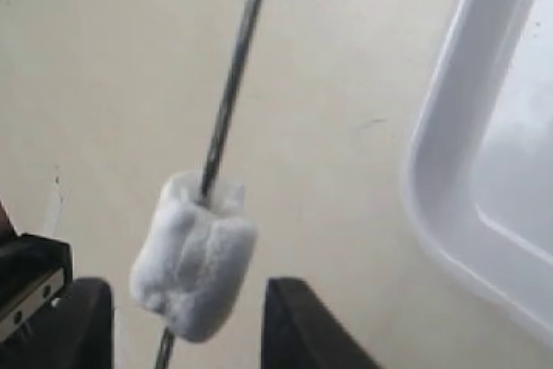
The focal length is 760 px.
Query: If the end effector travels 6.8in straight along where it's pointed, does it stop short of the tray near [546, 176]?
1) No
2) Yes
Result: 1
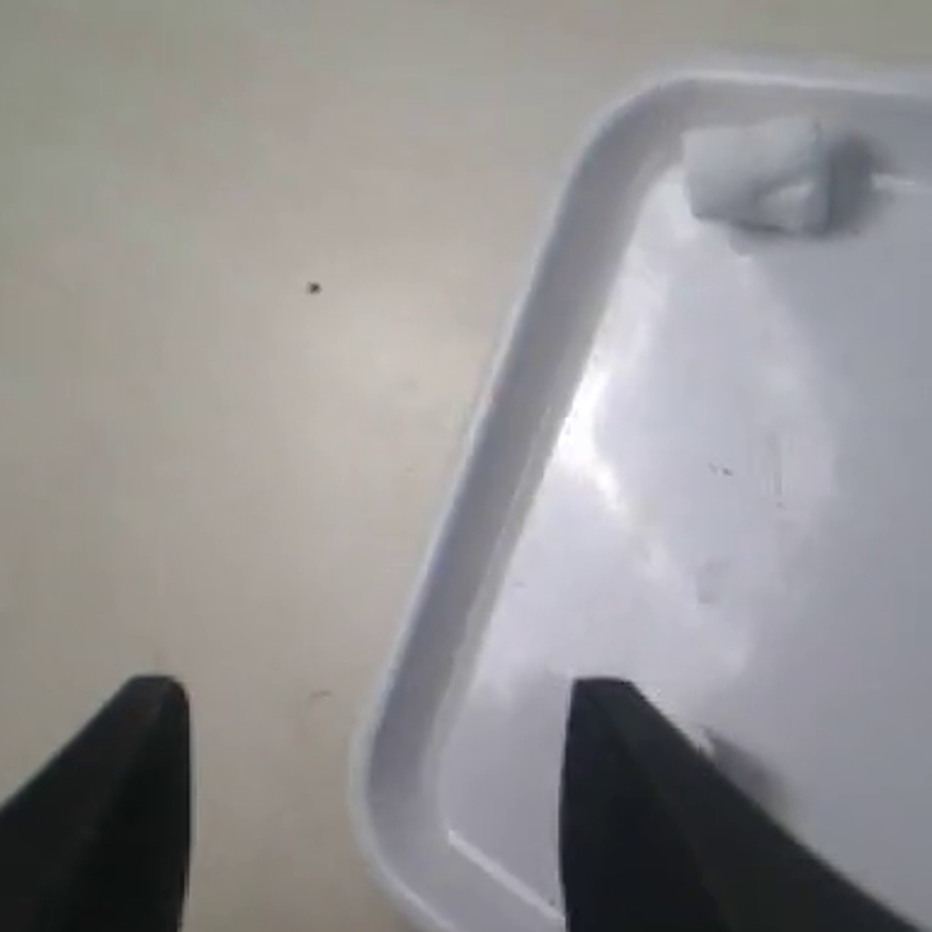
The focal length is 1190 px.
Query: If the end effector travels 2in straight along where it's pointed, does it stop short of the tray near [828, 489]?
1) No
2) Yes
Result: 2
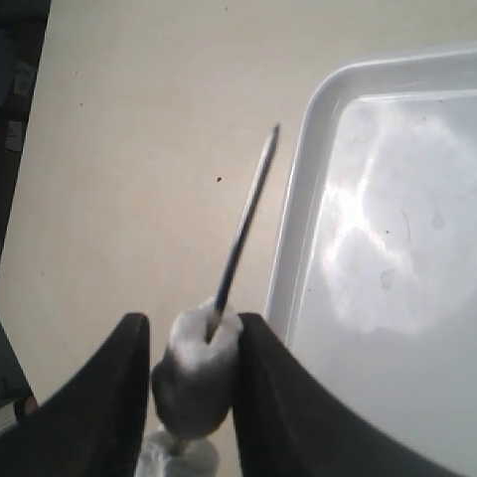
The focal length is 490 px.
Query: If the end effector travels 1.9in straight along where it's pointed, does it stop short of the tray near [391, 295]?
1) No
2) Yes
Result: 2
